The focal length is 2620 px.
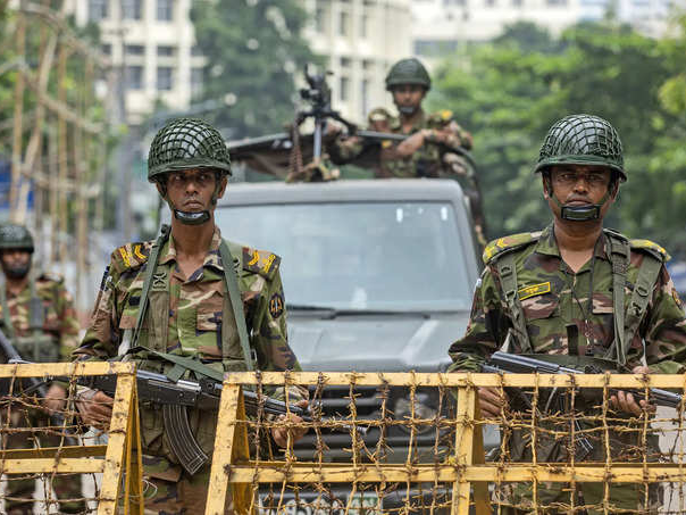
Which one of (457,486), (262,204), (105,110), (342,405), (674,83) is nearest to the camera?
(457,486)

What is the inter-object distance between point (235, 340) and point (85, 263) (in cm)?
4248

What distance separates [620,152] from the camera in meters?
8.90

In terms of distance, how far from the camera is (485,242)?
15.7m

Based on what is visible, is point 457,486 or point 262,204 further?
point 262,204

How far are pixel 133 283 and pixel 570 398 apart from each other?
2.11 metres

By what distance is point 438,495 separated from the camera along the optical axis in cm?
770

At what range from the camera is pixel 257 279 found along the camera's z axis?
9538 mm

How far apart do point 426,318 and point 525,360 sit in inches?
190

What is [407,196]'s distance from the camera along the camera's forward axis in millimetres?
14587

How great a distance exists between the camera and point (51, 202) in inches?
1622

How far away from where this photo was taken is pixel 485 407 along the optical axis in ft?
27.5

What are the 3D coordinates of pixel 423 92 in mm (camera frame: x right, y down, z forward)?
(570, -1173, 18658)

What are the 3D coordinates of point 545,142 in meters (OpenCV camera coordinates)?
(0.70, -0.39, 9.02)

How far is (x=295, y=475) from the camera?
729 centimetres

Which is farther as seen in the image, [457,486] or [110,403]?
[110,403]

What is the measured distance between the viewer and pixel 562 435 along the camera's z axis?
781cm

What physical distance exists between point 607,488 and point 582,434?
1221mm

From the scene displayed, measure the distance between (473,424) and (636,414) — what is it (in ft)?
2.86

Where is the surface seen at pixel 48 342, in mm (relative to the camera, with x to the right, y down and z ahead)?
(-1824, 527, 16198)

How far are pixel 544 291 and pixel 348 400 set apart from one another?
312cm

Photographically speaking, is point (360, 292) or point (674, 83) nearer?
point (360, 292)

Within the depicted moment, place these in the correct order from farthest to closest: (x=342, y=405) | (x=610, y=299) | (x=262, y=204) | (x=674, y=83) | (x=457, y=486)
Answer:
1. (x=674, y=83)
2. (x=262, y=204)
3. (x=342, y=405)
4. (x=610, y=299)
5. (x=457, y=486)
